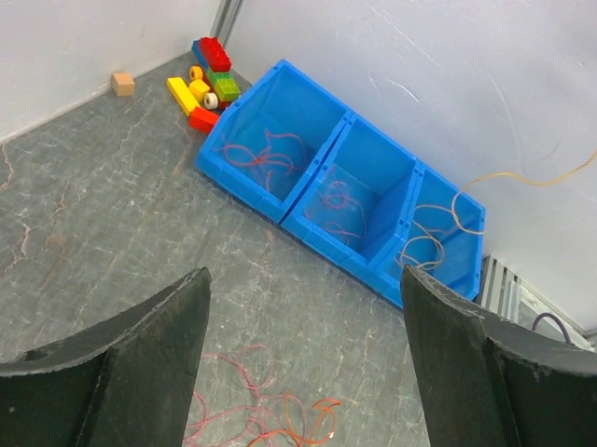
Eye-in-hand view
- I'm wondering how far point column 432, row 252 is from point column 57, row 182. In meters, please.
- ~0.63 meters
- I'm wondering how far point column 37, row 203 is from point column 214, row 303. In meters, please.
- ~0.25 meters
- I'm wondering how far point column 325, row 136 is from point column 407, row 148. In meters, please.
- ~0.17 meters
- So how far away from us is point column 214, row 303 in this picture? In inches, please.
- ~21 inches
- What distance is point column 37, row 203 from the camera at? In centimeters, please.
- ~49 centimeters
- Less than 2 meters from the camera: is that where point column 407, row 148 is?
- yes
